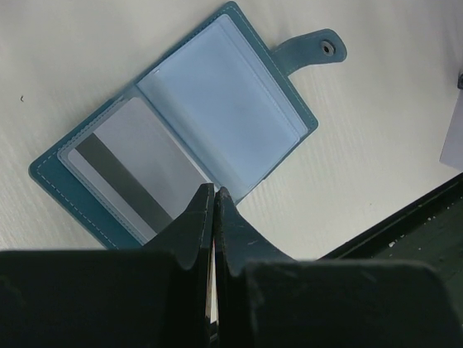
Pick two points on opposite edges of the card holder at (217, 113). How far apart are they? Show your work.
Physical size ≈ 16.9 cm
Edge pixels: (84, 225), (319, 30)
Apparent size = √((319 − 84)² + (225 − 30)²) = 305 px
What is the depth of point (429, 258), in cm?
28.3
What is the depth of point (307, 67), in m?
0.228
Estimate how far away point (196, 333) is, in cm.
6.7
